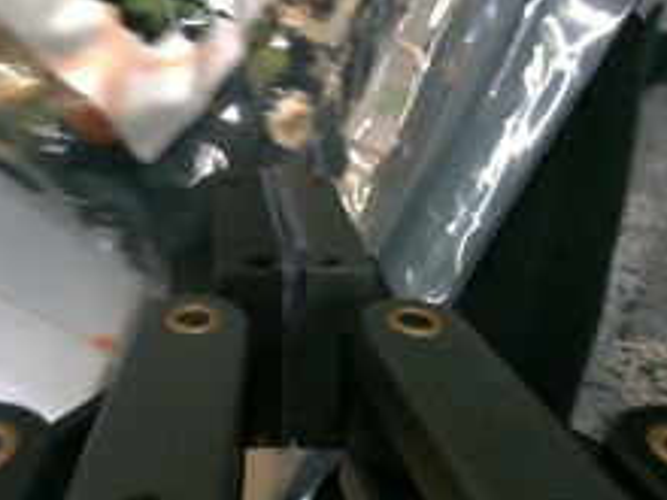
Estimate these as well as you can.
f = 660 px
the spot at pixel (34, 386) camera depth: 86mm
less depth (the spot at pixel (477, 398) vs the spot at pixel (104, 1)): The spot at pixel (477, 398)
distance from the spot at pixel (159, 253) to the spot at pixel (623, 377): 94mm
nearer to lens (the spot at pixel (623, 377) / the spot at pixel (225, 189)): The spot at pixel (225, 189)
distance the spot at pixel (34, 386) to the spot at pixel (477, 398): 58mm
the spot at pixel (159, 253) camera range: 101mm
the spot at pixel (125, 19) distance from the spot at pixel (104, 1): 4mm
